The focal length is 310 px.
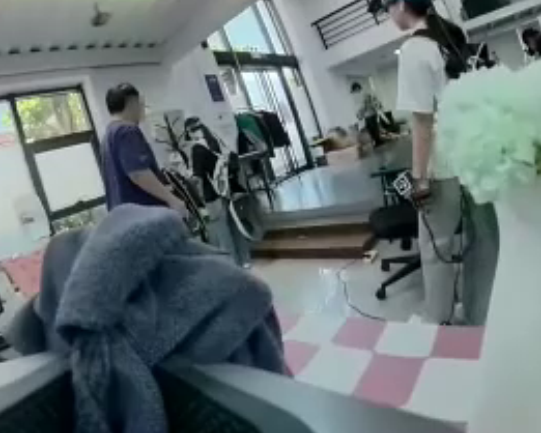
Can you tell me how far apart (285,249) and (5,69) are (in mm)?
3420

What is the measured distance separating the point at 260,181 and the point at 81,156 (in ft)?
8.693

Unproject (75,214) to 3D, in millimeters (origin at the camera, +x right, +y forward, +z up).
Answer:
(-2153, 3067, 8)

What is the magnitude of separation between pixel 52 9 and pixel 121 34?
1148 mm

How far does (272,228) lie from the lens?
3.633 metres

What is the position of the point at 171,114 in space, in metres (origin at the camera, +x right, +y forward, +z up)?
(-1.084, 3.425, 1.191)

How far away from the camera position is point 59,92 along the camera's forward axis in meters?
2.958

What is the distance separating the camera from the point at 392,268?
238.7cm

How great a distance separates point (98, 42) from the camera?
302.9cm

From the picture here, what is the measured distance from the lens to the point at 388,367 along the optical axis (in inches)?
15.48

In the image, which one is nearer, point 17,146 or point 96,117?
point 17,146

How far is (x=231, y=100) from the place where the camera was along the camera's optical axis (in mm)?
5118

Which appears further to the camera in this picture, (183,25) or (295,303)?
(183,25)

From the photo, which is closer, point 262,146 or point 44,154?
point 44,154

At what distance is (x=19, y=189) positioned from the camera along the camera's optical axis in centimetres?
251.9

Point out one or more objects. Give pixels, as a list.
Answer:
- cloth (141, 303)

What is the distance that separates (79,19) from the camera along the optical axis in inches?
94.50

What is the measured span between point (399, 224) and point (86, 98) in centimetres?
347.2
